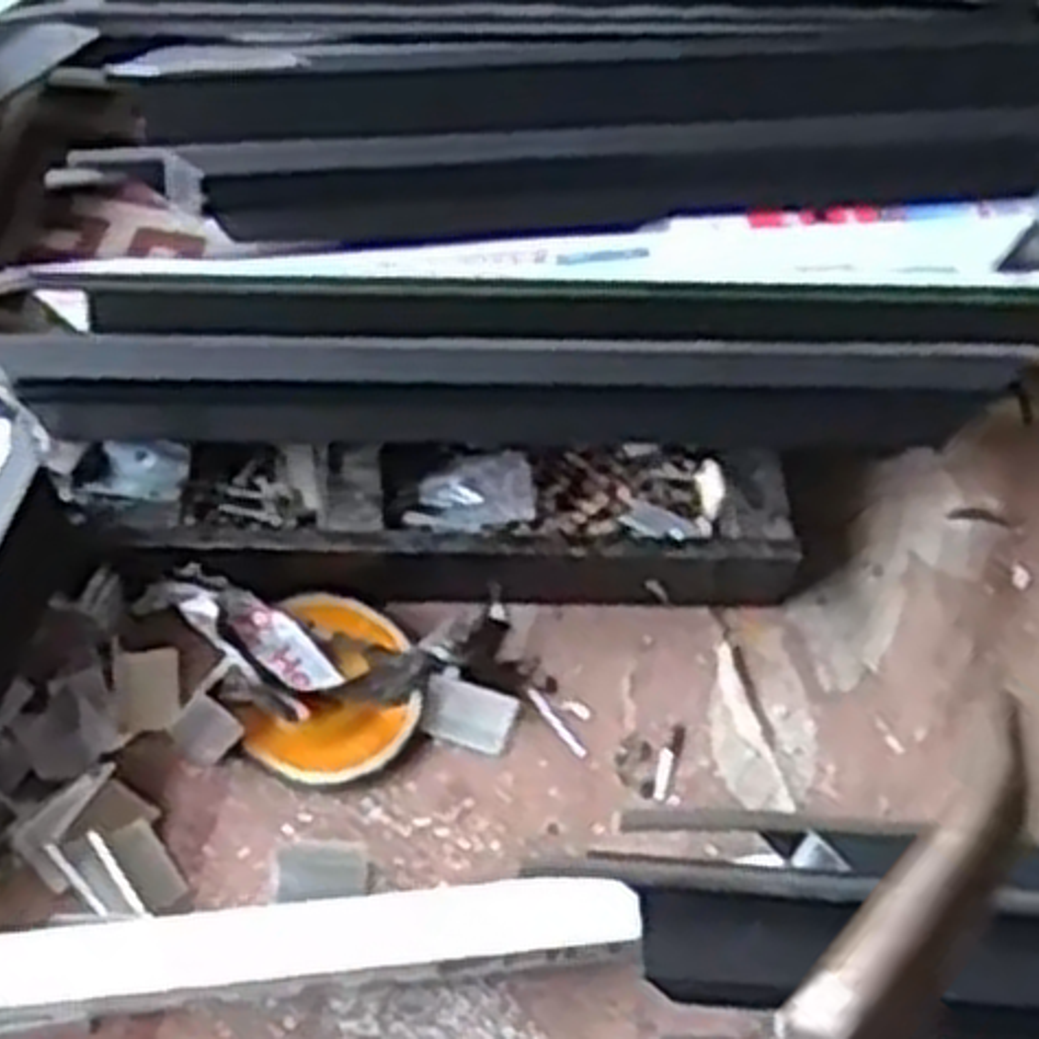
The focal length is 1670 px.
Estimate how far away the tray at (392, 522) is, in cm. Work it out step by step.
Edges: (82, 522), (794, 527)
True span ≈ 31.0 cm
Span in pixels = √((794 − 82)² + (527 − 522)²) = 712 px
Depth = focal length × true span ÷ span in pixels = 1670 × 31.0 ÷ 712 = 72.7 cm
